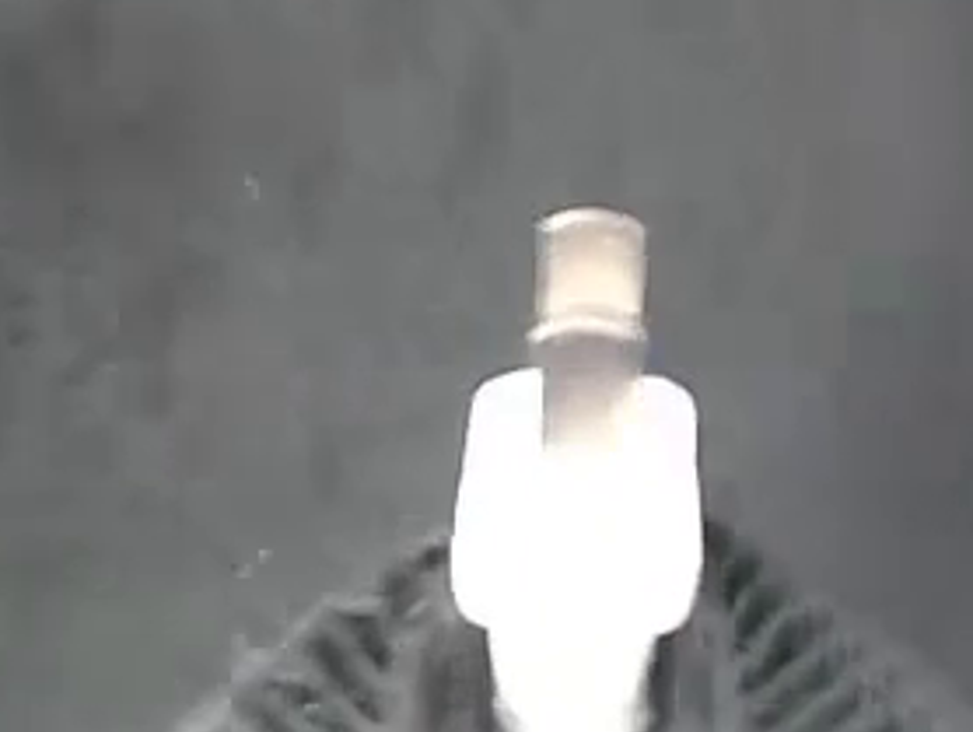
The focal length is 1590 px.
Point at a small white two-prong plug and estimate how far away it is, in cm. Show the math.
Location: (579, 513)
Opposite edges: (449, 558), (701, 558)
Apparent size = 701 − 449 = 252 px
Real size ≈ 1.8 cm
Depth = focal length × real size ÷ apparent size = 1590 × 1.8 ÷ 252 = 11.4 cm
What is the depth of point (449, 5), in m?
0.178
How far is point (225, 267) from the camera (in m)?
0.179
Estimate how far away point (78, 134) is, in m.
0.179
